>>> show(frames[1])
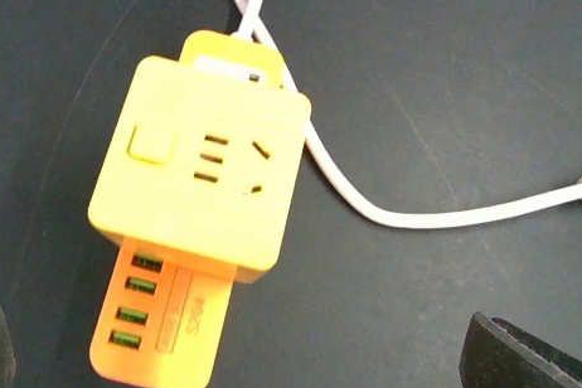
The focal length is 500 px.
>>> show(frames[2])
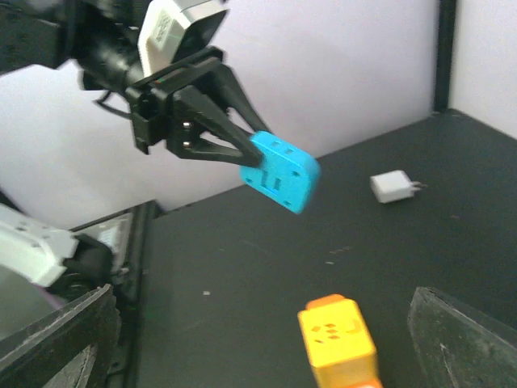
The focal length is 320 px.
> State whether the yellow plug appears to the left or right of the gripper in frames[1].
left
